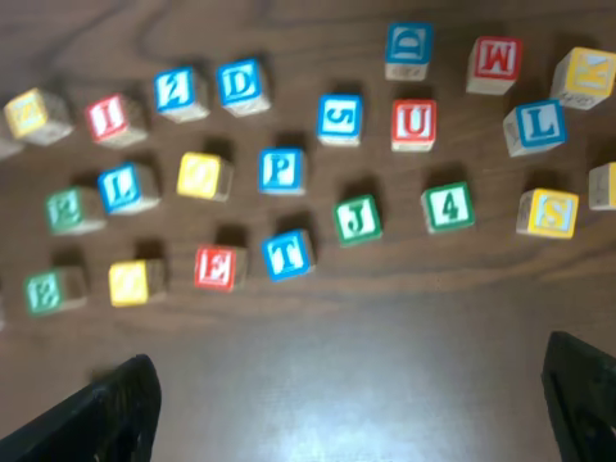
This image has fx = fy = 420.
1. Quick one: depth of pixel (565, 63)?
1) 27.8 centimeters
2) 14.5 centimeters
1)
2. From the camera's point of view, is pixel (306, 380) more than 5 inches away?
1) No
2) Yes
2)
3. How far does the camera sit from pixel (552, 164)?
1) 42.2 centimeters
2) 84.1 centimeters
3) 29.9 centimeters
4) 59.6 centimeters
3)
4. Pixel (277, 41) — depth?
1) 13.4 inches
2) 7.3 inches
1)
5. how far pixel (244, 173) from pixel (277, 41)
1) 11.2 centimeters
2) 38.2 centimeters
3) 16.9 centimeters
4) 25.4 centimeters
1)
